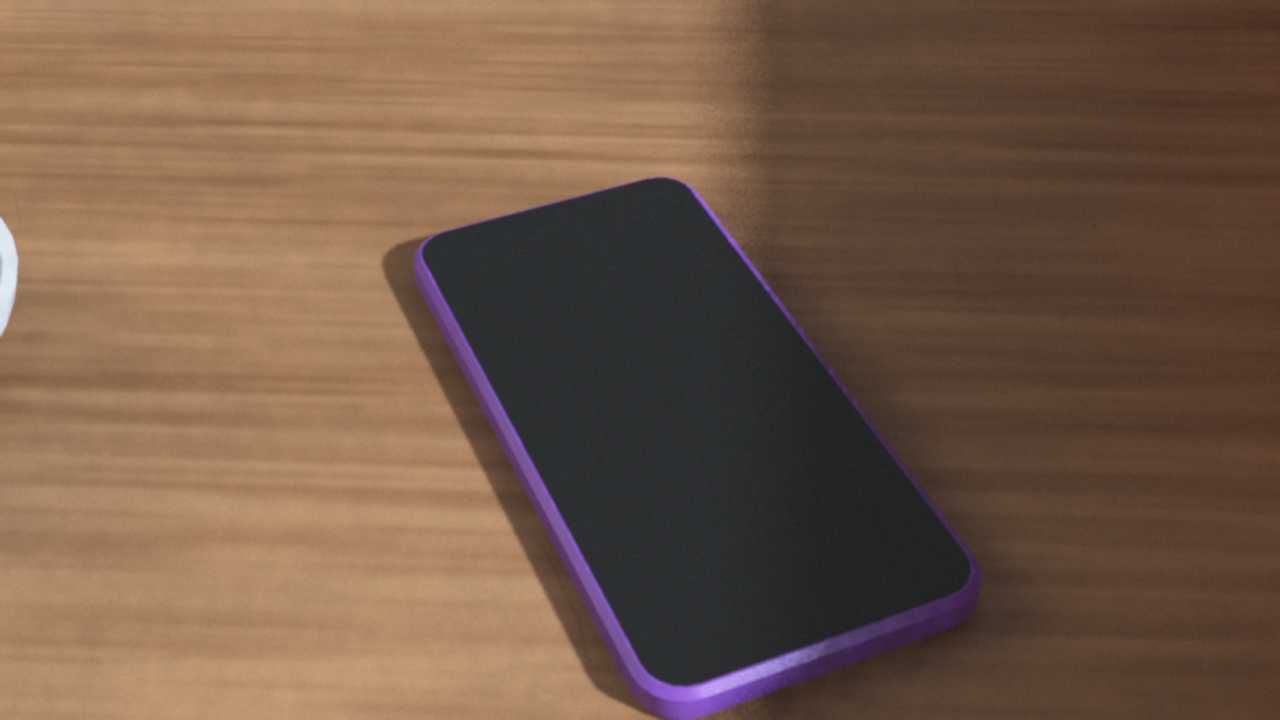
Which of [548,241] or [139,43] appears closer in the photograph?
[548,241]

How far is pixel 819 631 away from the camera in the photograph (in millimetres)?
309

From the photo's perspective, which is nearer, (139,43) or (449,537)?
(449,537)

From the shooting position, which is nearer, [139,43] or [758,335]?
[758,335]

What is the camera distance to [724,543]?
325 mm

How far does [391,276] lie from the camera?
1.302 feet

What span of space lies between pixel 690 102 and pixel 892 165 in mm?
56

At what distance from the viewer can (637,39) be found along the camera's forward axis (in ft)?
1.543

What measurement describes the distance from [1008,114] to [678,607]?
0.187 metres

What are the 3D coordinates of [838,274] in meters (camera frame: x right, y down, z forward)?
(0.045, -0.019, 0.396)

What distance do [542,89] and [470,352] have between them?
0.111 meters

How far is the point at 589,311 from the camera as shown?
1.228 ft

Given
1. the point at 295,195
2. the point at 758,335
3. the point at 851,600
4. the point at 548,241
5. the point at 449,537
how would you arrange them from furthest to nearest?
1. the point at 295,195
2. the point at 548,241
3. the point at 758,335
4. the point at 449,537
5. the point at 851,600

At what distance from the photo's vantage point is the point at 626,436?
34.6cm

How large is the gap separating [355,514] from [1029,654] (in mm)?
130

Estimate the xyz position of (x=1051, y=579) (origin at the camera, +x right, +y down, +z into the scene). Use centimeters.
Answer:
(7.7, 4.1, 32.8)

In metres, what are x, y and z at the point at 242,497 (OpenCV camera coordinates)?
(-0.078, 0.027, 0.346)

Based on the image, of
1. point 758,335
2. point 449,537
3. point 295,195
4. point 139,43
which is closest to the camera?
point 449,537

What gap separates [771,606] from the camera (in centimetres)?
31.4

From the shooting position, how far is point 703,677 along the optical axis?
0.302 meters

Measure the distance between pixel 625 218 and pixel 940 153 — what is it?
0.278 ft

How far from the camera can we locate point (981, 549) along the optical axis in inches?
13.15
